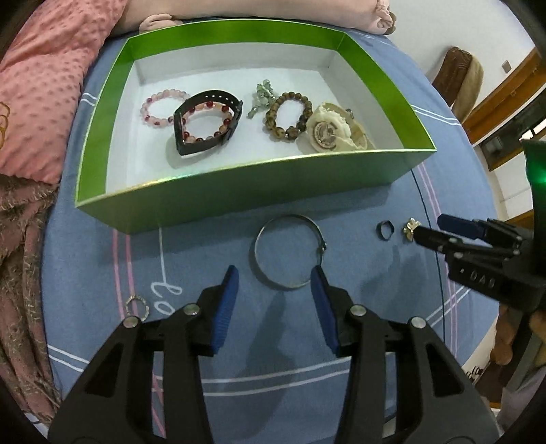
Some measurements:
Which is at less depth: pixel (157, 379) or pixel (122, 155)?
pixel (157, 379)
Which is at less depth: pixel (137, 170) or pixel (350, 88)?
pixel (137, 170)
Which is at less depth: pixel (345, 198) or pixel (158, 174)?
pixel (158, 174)
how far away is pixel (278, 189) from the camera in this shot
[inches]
5.7
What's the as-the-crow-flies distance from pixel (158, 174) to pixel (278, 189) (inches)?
4.3
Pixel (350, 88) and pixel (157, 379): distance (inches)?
14.9
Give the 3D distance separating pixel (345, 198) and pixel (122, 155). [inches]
8.5
